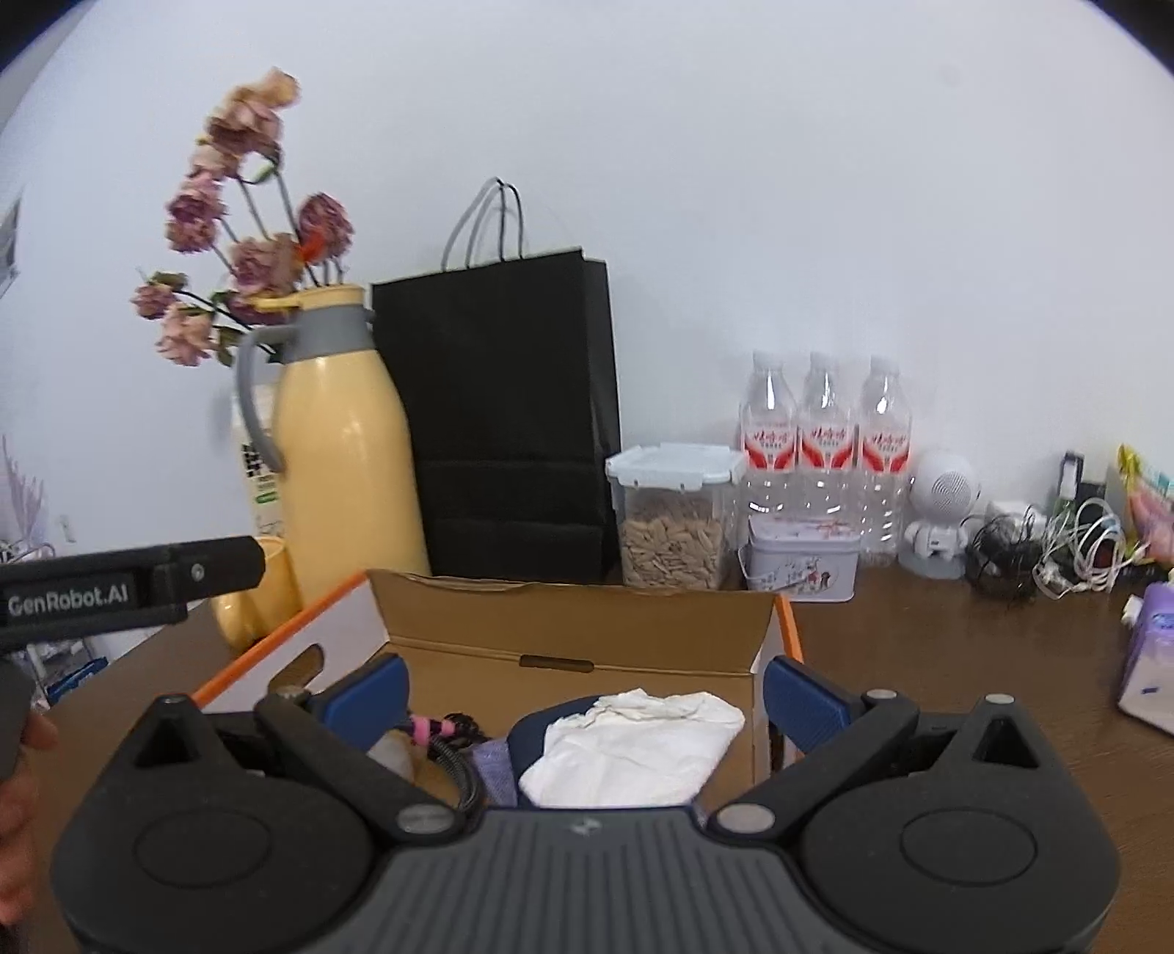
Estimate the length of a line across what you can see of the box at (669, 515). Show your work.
Real span ≈ 11.3 cm
Edge pixels: (615, 513), (735, 518)
Apparent span = √((735 − 615)² + (518 − 513)²) = 120 px
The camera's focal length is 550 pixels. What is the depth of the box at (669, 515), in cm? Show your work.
Distance = focal length × real span ÷ apparent span = 550 × 11.3 ÷ 120 = 51.8 cm
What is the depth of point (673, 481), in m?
0.473
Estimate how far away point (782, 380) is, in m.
0.532
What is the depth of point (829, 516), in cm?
53.4
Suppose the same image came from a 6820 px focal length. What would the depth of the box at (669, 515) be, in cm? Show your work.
Distance = focal length × real span ÷ apparent span = 6820 × 11.3 ÷ 120 = 642.2 cm
